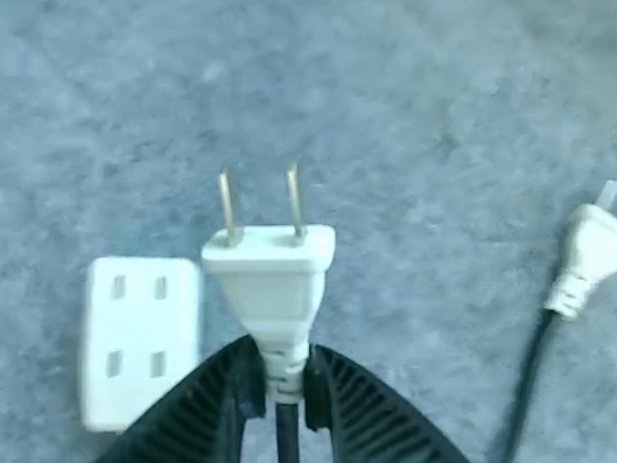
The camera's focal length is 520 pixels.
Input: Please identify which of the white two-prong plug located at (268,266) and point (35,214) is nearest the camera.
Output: white two-prong plug located at (268,266)
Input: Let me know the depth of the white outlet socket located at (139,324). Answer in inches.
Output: 5.9
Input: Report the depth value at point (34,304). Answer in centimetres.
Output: 16.7
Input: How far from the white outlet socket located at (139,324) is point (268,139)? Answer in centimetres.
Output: 7.9
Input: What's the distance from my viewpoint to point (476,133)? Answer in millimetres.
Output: 196
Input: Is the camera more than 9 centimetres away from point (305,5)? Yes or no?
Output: Yes.
